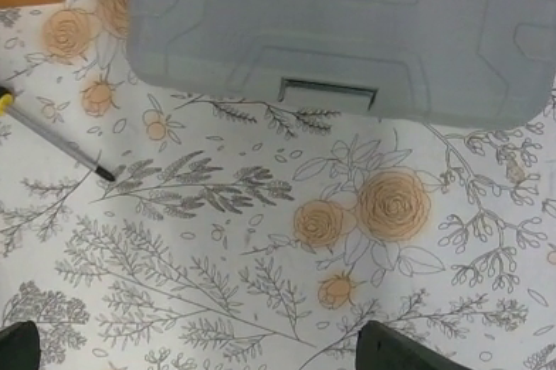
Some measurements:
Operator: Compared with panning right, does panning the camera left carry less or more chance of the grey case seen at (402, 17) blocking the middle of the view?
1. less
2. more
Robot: 1
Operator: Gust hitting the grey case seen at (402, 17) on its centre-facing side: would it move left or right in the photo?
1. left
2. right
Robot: 2
